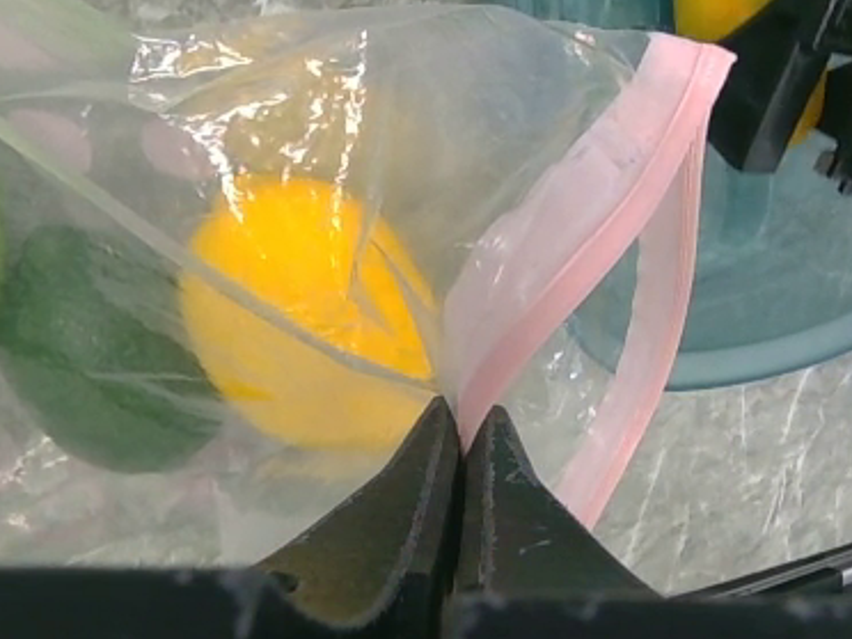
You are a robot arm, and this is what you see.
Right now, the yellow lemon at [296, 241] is 12.0 cm from the gripper tips.
